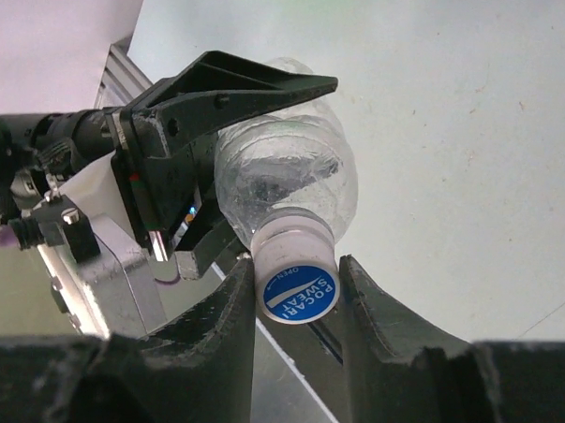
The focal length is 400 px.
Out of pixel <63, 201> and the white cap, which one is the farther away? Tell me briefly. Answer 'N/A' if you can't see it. Given pixel <63, 201> and the white cap, the farther one from the lens is pixel <63, 201>.
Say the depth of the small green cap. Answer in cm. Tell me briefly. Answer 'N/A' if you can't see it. N/A
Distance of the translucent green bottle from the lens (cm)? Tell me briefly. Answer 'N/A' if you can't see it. N/A
